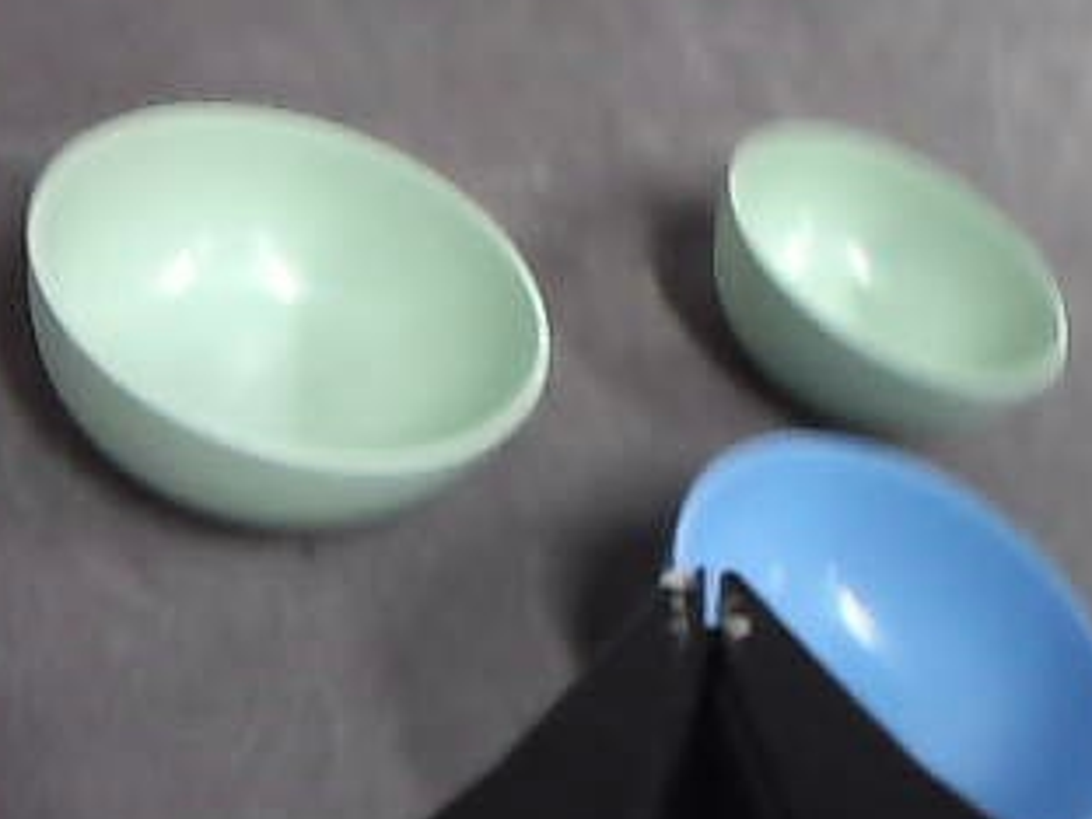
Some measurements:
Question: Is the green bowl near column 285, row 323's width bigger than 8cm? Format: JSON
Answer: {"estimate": true}

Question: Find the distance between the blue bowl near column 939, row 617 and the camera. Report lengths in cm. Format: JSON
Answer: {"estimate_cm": 47.5}

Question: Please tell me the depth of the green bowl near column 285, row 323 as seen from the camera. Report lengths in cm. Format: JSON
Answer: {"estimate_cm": 46.9}

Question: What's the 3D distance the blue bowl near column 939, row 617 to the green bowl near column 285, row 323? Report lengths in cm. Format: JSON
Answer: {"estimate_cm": 21.3}

